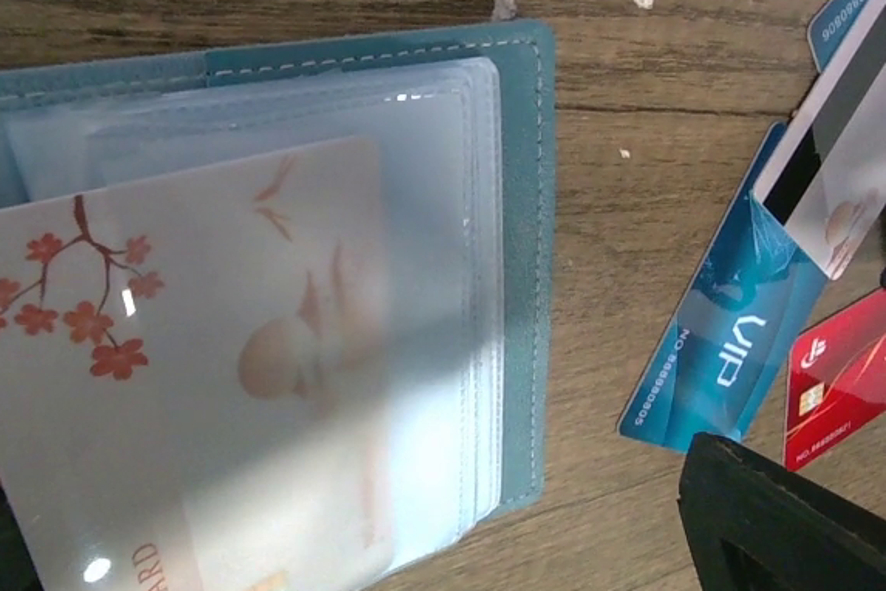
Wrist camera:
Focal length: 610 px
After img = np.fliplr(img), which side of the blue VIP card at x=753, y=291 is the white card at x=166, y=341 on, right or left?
right
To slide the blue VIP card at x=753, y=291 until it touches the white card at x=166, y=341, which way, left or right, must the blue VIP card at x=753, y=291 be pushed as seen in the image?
left
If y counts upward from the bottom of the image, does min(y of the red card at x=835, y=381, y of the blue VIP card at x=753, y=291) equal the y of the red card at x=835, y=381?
yes
